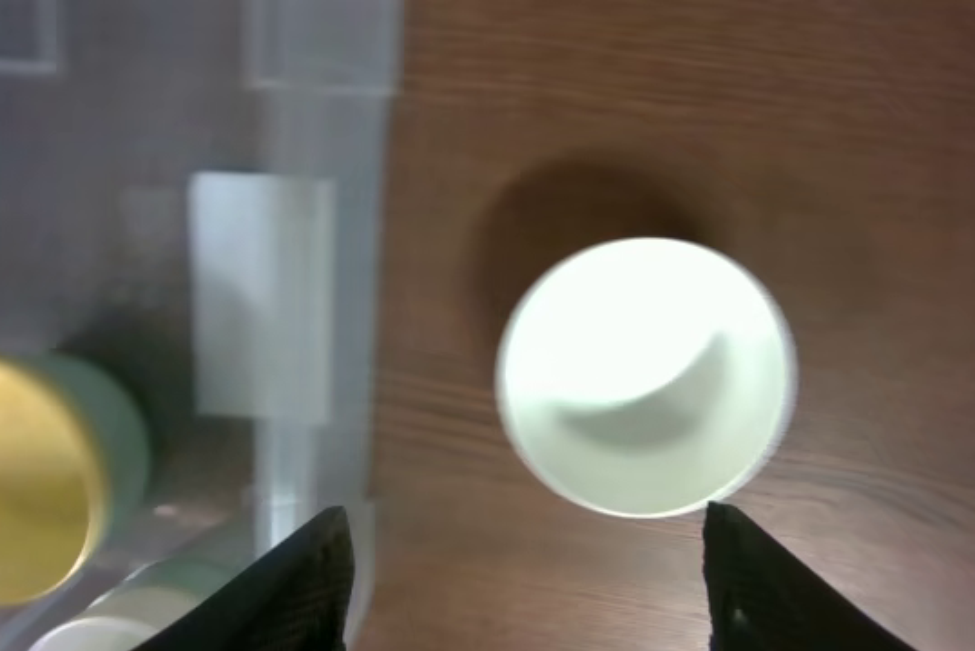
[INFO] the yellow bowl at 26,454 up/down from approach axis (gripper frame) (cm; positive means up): -12
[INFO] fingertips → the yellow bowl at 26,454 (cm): 33
